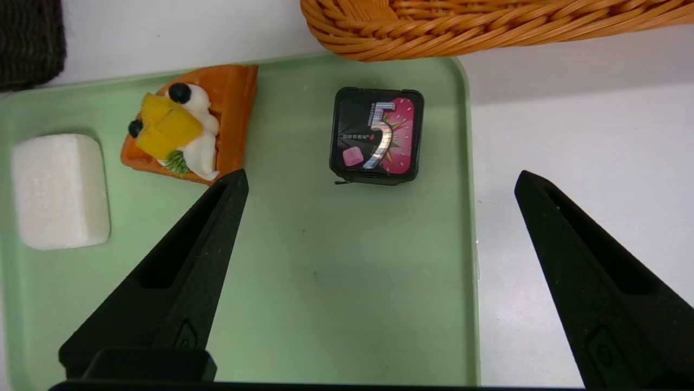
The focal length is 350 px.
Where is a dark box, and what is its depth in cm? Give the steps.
Pixel: (377, 136)
Opposite edges: (373, 183), (379, 88)
Span in the image = √((379 - 373)² + (183 - 88)²) = 95 px
Real span ≈ 4.4 cm
Distance = focal length × real span / span in the image = 350 × 4.4 / 95 = 16.2 cm
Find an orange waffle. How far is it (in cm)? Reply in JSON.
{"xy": [184, 127], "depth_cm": 21.3}
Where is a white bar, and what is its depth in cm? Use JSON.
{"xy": [57, 190], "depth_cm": 26.4}
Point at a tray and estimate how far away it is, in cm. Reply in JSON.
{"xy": [325, 271], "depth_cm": 25.7}
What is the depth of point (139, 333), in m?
0.067
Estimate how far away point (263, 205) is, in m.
0.267
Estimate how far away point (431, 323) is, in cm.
24.4
